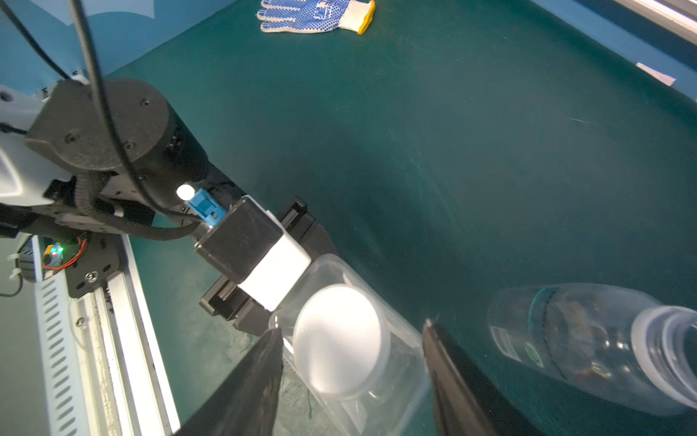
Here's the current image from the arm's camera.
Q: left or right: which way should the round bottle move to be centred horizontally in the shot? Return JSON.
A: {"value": "left"}
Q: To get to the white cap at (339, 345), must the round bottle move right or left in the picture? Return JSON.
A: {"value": "left"}
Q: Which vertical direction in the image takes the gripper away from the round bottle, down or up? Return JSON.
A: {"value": "up"}
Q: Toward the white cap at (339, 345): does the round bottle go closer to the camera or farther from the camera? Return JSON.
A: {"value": "closer"}
